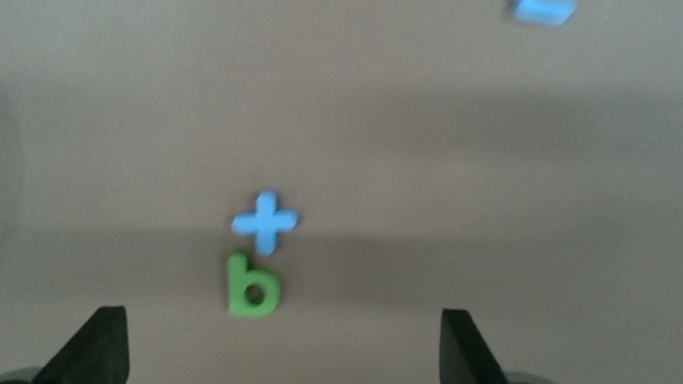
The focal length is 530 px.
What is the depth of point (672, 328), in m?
0.271
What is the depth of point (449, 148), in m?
0.255
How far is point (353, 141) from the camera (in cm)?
25.4
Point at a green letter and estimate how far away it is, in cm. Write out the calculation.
Location: (244, 280)
Edge pixels: (228, 284), (279, 284)
Size in pixels = 279 − 228 = 51 px
Physical size ≈ 2.5 cm
Distance = focal length × physical size / size in pixels = 530 × 2.5 / 51 = 26.0 cm
